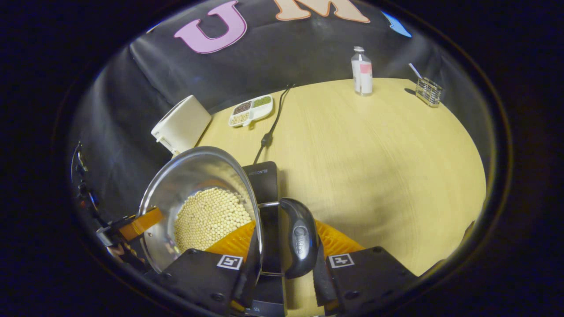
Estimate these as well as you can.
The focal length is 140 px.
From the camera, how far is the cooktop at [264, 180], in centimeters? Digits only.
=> 20.9
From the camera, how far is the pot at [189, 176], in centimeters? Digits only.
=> 21.4
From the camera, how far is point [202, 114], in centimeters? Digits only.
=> 45.0
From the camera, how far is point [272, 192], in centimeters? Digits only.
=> 19.3
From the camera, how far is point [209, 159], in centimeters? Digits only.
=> 18.6
